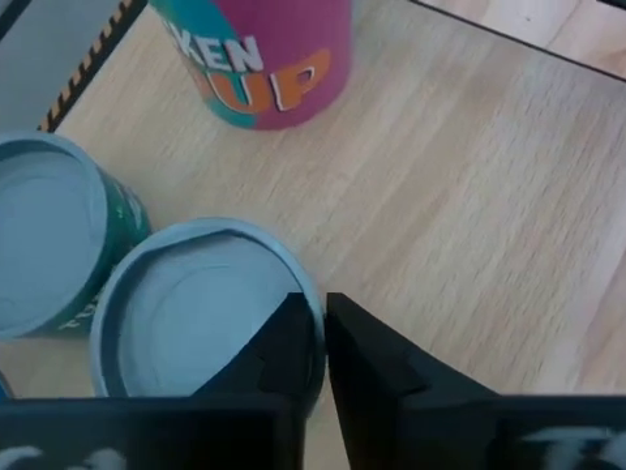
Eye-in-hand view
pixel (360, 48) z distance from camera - 6 in
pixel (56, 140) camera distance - 5 in
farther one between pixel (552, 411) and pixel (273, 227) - pixel (273, 227)
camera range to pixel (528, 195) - 6 in
